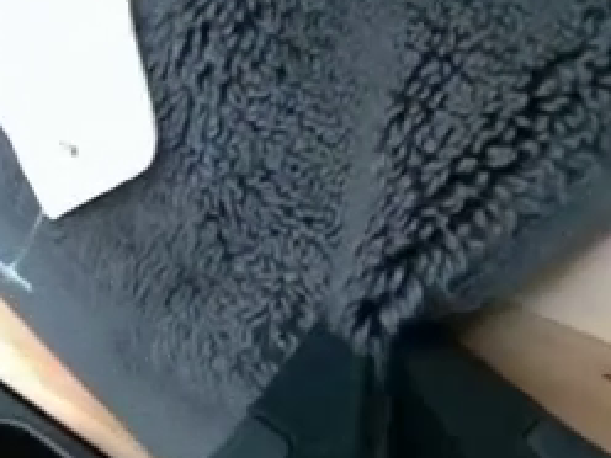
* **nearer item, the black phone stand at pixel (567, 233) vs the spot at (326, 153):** Black phone stand not found.
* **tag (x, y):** (72, 50)
